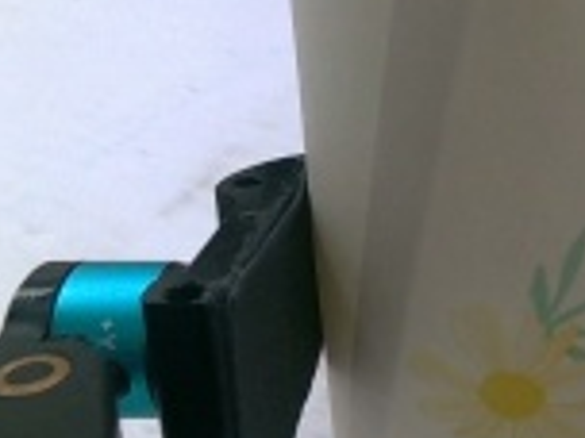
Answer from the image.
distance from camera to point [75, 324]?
about 8.0 centimeters
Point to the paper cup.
[559, 228]
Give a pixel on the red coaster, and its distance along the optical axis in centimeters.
The camera can't see the red coaster from here.
